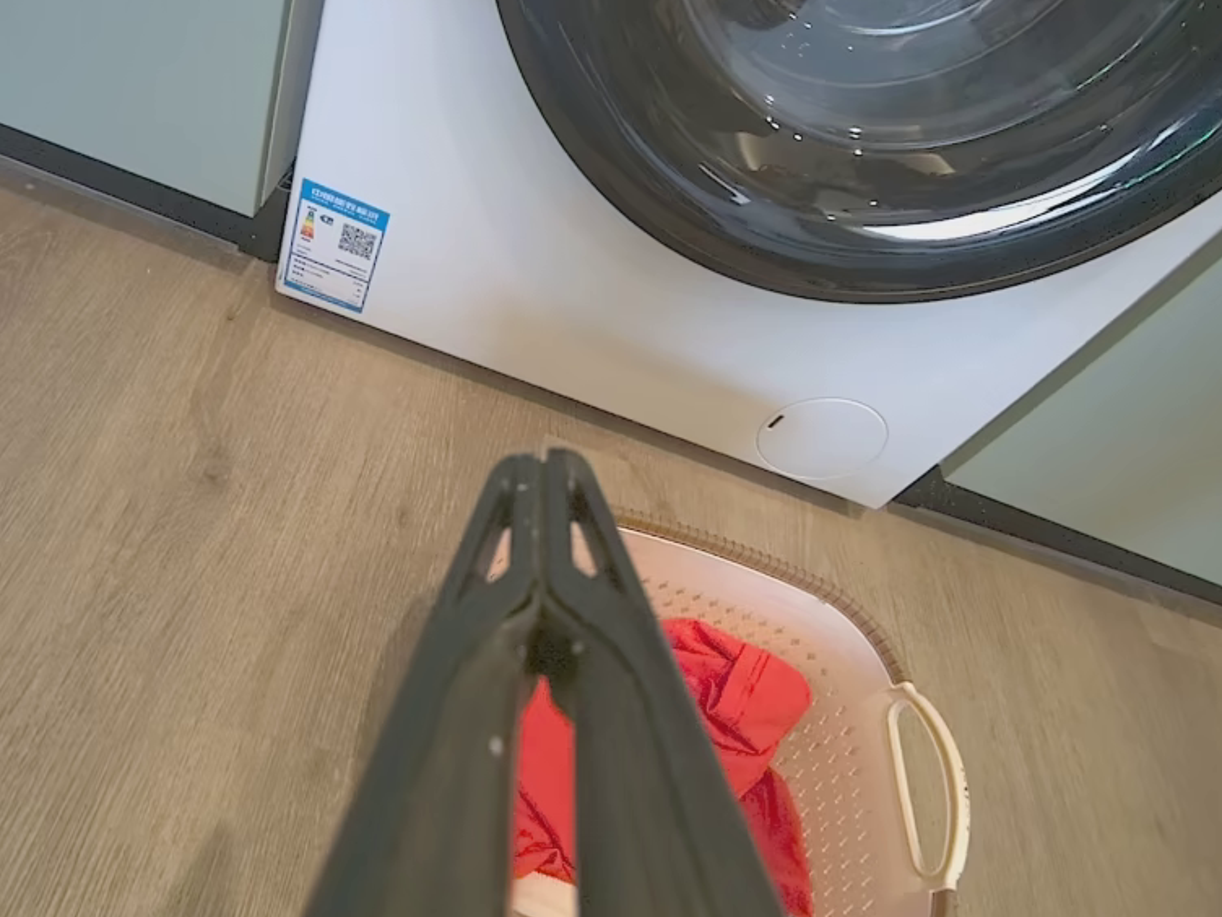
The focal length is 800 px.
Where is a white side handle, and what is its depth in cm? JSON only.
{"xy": [936, 875], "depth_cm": 41.3}
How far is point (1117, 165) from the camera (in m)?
0.475
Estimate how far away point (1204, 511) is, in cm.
77.2
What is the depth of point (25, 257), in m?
0.630
